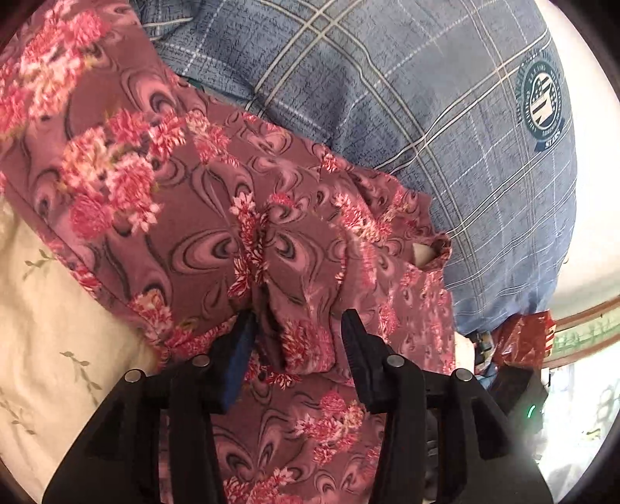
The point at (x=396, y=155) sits 21.7 cm from the camera.
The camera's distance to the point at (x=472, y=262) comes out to 34.4 cm.
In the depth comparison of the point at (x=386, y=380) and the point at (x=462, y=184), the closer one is the point at (x=386, y=380).
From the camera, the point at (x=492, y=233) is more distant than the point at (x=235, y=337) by 20.4 cm.
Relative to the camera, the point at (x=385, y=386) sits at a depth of 6.8 cm.
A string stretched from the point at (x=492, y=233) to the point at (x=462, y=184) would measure 13.4 cm.
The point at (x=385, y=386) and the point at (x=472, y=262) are 38.9 cm apart.
